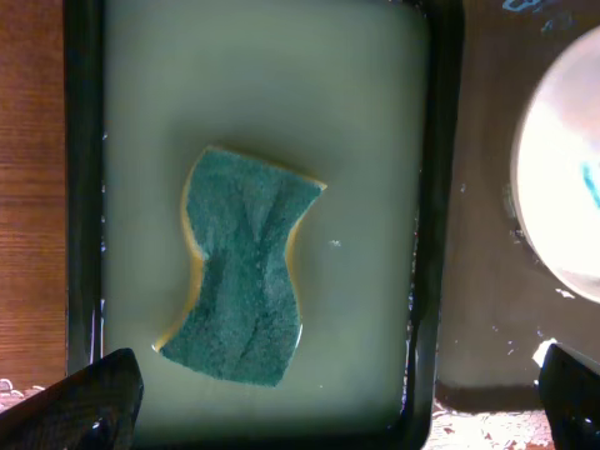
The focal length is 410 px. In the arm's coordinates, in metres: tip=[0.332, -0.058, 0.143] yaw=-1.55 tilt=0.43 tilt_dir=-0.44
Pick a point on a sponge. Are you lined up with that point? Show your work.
Sponge: pixel (244, 268)
Spot straight below the gripper: (292, 265)
Error right in the picture ≈ -0.026 m
Error up in the picture ≈ 0.002 m
Picture right, in the arm's axes = (cos(yaw), sin(yaw)) = (cos(-1.55), sin(-1.55)) = (0.021, -1.000)
Picture up, in the arm's axes = (-sin(yaw), cos(yaw)) = (1.000, 0.021)
Move = error right × picture right + error up × picture up = -0.026 × (0.021, -1.000) + 0.002 × (1.000, 0.021) = (0.001, 0.026) m
Goal = tip + move = (0.332, -0.058) + (0.001, 0.026) = (0.333, -0.032) m
Length of the move = √(0.001² + 0.026²) = 0.026 m
Lined up (within 0.02 m)? 0.026 ≥ 0.02, so no
